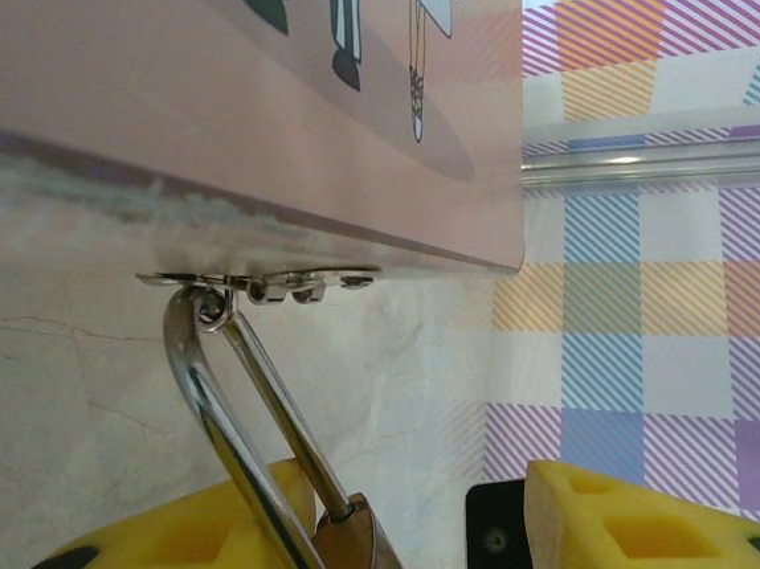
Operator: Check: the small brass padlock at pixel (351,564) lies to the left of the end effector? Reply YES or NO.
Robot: YES
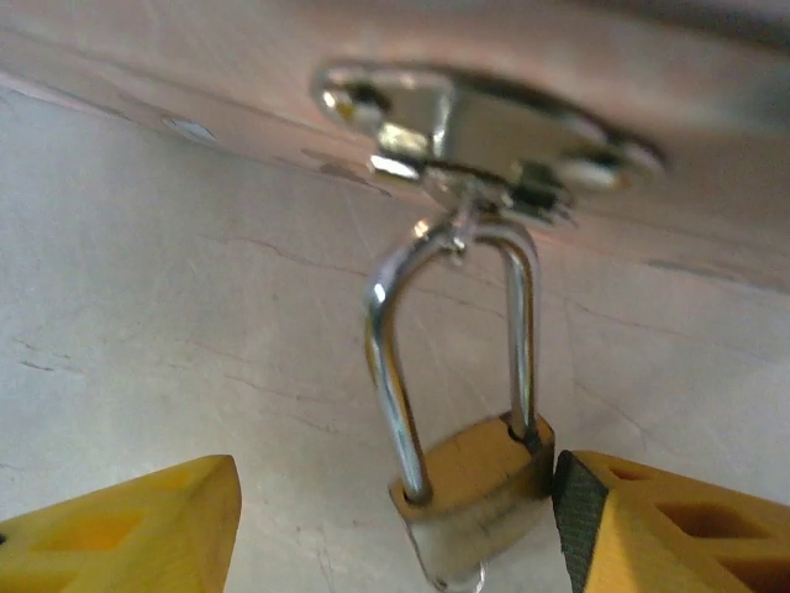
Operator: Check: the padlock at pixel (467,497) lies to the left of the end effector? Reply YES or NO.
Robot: NO
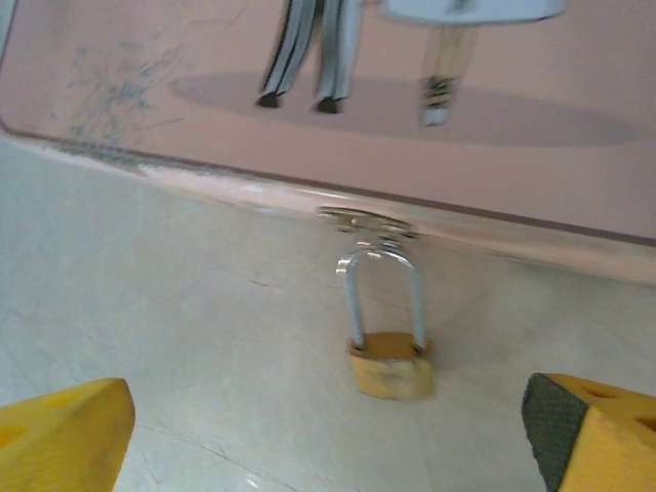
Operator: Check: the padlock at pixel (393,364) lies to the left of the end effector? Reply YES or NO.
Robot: NO
